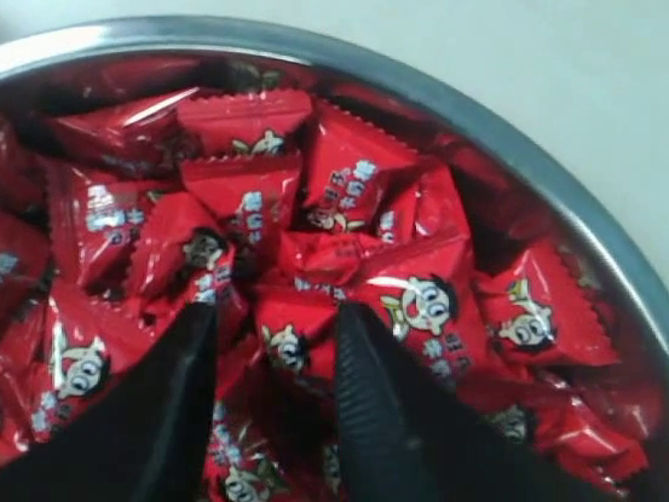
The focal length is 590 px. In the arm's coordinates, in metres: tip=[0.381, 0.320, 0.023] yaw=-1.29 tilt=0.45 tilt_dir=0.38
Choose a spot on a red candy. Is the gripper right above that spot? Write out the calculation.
Red candy: at (242, 123)
Spot straight below the gripper: (278, 337)
Error right in the image ≈ -0.009 m
Error up in the image ≈ 0.047 m
Image right, in the arm's axes = (cos(yaw), sin(yaw)) = (cos(-1.29), sin(-1.29)) = (0.277, -0.961)
Image up, in the arm's axes = (-sin(yaw), cos(yaw)) = (0.961, 0.277)
Move = error right × image right + error up × image up = -0.009 × (0.277, -0.961) + 0.047 × (0.961, 0.277) = (0.043, 0.022) m
New position = tip + move = (0.381, 0.320) + (0.043, 0.022) = (0.424, 0.342) m
Length of the move = √(0.043² + 0.022²) = 0.048 m
Lined up (within 0.02 m)? 0.048 ≥ 0.02, so no
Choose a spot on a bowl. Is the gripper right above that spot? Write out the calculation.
Bowl: at (76, 69)
Spot straight below the gripper: (278, 337)
Error right in the image ≈ -0.047 m
Error up in the image ≈ 0.059 m
Image right, in the arm's axes = (cos(yaw), sin(yaw)) = (cos(-1.29), sin(-1.29)) = (0.277, -0.961)
Image up, in the arm's axes = (-sin(yaw), cos(yaw)) = (0.961, 0.277)
Move = error right × image right + error up × image up = -0.047 × (0.277, -0.961) + 0.059 × (0.961, 0.277) = (0.044, 0.062) m
New position = tip + move = (0.381, 0.320) + (0.044, 0.062) = (0.425, 0.382) m
Length of the move = √(0.044² + 0.062²) = 0.076 m
Lined up (within 0.02 m)? 0.076 ≥ 0.02, so no
